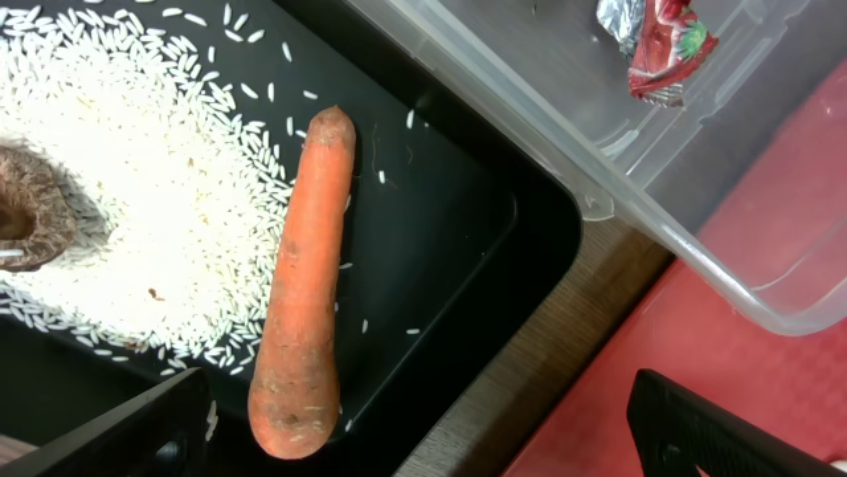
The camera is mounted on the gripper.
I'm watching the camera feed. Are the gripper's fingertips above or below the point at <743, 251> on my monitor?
below
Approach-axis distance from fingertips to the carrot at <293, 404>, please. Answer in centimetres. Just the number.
5.3
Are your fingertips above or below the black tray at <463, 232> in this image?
below
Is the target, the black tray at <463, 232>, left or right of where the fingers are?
right
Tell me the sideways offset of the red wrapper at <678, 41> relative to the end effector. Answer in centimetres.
9.4 right
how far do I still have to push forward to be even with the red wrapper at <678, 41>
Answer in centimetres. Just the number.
10.3
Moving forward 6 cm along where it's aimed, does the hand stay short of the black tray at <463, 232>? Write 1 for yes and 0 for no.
1
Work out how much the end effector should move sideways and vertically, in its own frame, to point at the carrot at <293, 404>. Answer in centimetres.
5.2 left, 6.2 down
